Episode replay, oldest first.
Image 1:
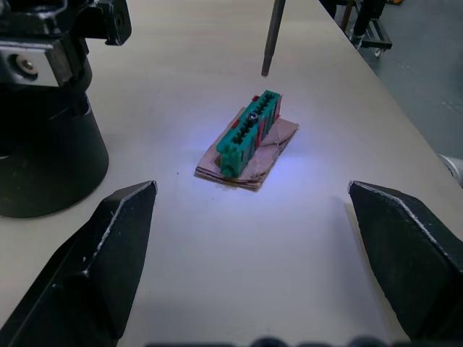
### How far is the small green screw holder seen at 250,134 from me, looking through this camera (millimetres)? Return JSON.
{"answer_mm": 111}

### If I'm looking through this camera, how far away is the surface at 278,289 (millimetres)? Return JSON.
{"answer_mm": 87}

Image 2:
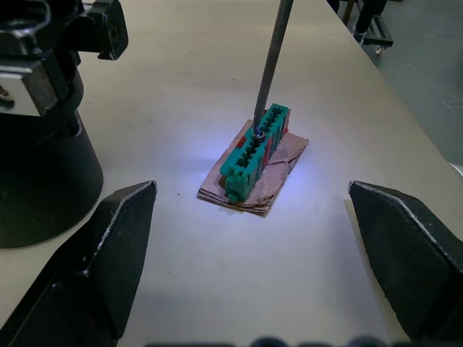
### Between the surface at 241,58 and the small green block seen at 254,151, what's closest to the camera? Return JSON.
{"answer": "small green block seen at 254,151"}

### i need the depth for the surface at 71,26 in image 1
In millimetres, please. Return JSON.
{"answer_mm": 69}

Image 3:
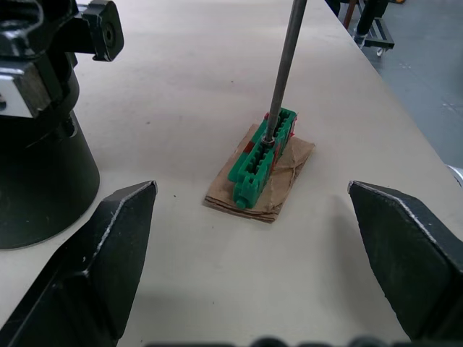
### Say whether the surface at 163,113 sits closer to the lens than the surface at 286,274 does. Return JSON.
{"answer": false}

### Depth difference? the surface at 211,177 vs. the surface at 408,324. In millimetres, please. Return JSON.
{"answer_mm": 46}

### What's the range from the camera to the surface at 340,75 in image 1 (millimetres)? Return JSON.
{"answer_mm": 174}

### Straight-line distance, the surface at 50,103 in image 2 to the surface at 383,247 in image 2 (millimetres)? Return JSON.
{"answer_mm": 92}

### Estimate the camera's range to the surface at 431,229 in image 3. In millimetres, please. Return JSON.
{"answer_mm": 63}

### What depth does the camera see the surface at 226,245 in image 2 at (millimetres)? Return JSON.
{"answer_mm": 95}

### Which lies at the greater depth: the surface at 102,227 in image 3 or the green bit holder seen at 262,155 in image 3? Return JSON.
{"answer": "green bit holder seen at 262,155 in image 3"}

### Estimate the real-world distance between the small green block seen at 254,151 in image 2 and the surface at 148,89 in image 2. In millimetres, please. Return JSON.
{"answer_mm": 81}

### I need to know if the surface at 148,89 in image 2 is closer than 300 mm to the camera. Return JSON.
{"answer": true}

